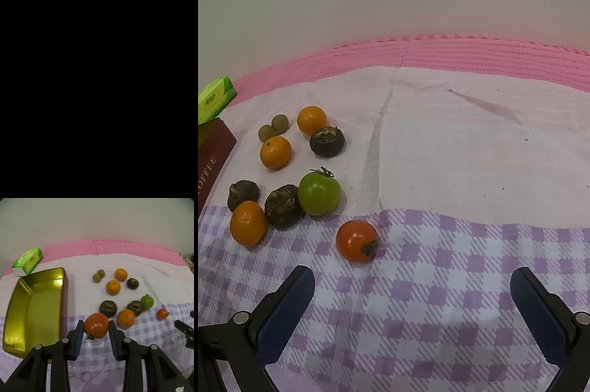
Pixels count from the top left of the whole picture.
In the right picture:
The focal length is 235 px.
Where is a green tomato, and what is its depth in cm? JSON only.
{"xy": [318, 193], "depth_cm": 17.1}
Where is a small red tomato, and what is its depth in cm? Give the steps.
Pixel: (356, 240)
Opposite edges: (357, 219), (357, 263)
Size in the image = 263 - 219 = 44 px
Real size ≈ 3.0 cm
Depth = focal length * real size / size in the image = 235 * 3.0 / 44 = 16.0 cm
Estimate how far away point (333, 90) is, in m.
0.296
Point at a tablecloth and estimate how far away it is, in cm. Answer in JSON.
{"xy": [487, 170], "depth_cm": 19.3}
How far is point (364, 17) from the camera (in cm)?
33.8
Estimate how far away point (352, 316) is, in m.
0.138
